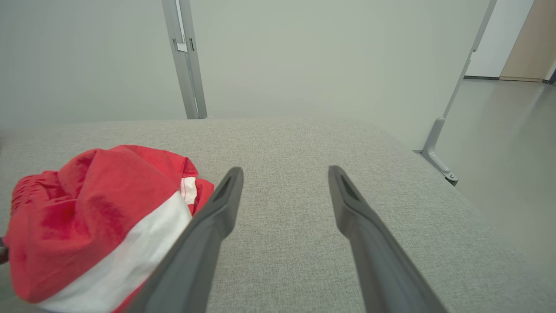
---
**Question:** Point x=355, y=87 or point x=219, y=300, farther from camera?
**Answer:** point x=355, y=87

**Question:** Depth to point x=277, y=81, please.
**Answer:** 70.7 cm

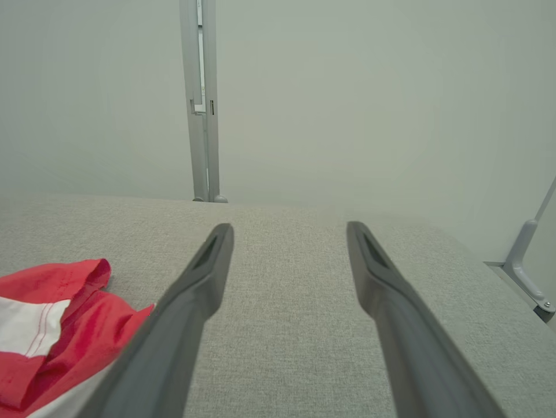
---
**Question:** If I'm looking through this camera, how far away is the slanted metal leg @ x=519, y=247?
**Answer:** 85.9 cm

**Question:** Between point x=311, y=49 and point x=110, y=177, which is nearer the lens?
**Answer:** point x=311, y=49

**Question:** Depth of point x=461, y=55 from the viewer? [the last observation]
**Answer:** 64.3 cm

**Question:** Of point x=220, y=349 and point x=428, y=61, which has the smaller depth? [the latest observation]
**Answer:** point x=220, y=349

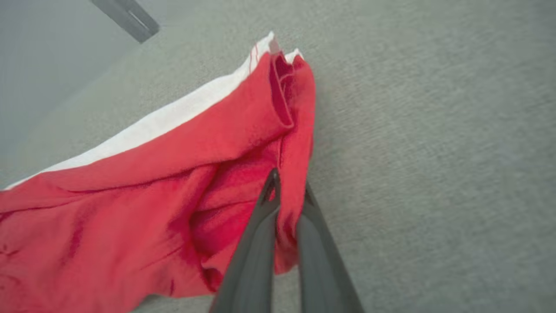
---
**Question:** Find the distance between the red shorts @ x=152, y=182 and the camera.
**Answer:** 15.7 cm

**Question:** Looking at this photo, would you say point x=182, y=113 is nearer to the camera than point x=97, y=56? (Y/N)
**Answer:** Y

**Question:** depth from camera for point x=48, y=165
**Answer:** 23.8 cm

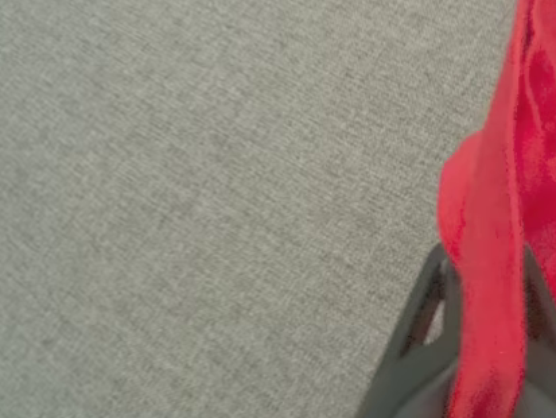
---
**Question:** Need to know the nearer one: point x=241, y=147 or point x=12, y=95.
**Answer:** point x=241, y=147

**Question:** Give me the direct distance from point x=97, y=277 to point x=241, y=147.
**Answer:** 5.3 cm

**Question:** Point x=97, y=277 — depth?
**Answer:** 20.2 cm

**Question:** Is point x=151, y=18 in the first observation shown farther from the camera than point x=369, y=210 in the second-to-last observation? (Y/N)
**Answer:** Y

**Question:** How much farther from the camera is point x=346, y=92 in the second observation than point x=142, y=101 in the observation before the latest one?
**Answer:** 46.1 cm

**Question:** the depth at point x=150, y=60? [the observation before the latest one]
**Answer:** 23.7 cm

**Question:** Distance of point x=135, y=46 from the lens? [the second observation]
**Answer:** 62.6 cm

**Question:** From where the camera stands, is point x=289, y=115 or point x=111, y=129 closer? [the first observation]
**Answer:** point x=111, y=129

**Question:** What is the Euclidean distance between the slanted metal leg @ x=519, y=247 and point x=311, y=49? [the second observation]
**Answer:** 85.5 cm

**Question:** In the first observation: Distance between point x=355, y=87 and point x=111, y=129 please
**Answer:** 71.1 cm

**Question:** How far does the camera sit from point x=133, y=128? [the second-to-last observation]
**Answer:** 19.0 cm

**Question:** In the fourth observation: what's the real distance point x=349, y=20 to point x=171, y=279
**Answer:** 8.8 cm

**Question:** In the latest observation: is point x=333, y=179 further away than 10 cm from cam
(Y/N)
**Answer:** Y

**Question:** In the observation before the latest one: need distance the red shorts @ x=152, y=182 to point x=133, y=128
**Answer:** 6.8 cm

